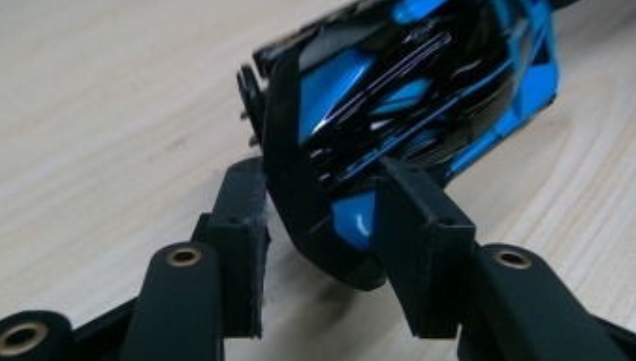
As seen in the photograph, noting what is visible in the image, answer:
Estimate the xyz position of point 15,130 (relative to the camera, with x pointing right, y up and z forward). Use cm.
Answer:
(-14.6, 2.4, 18.5)

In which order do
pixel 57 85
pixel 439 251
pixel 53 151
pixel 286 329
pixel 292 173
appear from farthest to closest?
pixel 57 85
pixel 53 151
pixel 286 329
pixel 292 173
pixel 439 251

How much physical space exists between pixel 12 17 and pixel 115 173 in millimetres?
196

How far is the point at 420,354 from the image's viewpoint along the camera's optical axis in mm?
117

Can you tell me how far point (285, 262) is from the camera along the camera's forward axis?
13.6cm

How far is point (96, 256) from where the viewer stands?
13.9 cm

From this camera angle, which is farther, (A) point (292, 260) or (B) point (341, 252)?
(A) point (292, 260)

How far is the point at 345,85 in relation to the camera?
97mm

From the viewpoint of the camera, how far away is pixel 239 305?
0.073 metres

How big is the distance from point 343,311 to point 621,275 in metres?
0.084

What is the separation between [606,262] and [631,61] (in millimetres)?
119

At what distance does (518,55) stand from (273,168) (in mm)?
81

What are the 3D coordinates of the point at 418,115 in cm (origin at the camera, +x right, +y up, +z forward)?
(2.5, 1.7, 10.5)

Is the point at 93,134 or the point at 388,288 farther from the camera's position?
the point at 93,134

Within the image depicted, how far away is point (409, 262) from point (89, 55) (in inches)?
9.00

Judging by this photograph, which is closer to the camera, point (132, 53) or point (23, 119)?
point (23, 119)

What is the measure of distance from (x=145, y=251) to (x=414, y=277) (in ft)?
0.331

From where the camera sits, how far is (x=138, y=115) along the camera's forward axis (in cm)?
18.8

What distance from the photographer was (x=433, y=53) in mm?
104

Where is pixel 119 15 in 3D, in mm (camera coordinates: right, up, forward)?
(-131, 108, 255)

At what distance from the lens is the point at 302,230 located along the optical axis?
9.5cm

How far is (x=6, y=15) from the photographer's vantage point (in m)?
0.265

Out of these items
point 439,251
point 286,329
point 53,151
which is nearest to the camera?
point 439,251
